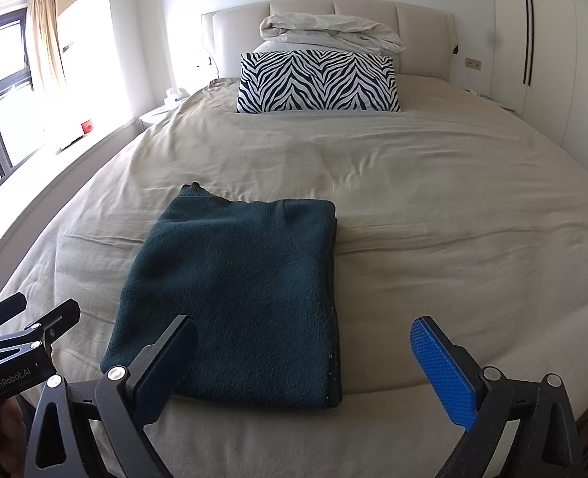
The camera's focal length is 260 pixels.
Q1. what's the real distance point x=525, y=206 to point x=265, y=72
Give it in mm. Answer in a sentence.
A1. Taking depth into account, point x=525, y=206 and point x=265, y=72 are 924 millimeters apart.

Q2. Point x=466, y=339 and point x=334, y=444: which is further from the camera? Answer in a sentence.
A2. Looking at point x=466, y=339 and point x=334, y=444, the one further back is point x=466, y=339.

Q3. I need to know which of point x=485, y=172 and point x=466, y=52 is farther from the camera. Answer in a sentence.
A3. Comparing how far point x=485, y=172 and point x=466, y=52 are from the camera, the farther is point x=466, y=52.

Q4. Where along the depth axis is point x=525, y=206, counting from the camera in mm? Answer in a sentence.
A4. Point x=525, y=206 appears at a camera distance of 369 millimeters.

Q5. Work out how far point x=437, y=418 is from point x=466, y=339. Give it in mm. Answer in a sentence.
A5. The direct distance between point x=437, y=418 and point x=466, y=339 works out to 92 millimeters.

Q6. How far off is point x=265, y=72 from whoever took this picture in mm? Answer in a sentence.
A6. The depth of point x=265, y=72 is 830 millimeters.

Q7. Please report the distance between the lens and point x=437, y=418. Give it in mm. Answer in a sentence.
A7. Point x=437, y=418 appears at a camera distance of 164 millimeters.

